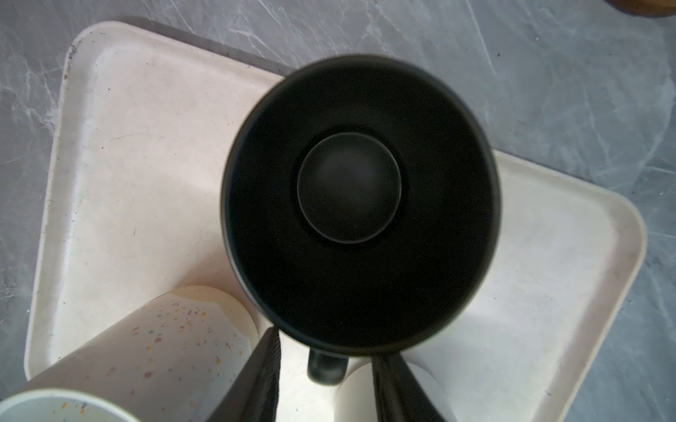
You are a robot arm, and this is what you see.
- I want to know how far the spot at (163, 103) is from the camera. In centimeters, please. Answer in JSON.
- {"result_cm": 16.2}
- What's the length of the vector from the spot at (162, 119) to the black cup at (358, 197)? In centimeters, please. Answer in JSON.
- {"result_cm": 14.3}
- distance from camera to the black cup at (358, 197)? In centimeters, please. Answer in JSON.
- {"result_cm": 15.5}
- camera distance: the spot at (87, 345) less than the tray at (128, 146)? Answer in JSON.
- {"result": true}
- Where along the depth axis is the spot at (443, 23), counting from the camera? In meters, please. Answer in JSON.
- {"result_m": 0.152}
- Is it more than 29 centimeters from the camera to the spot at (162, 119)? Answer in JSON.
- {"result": false}
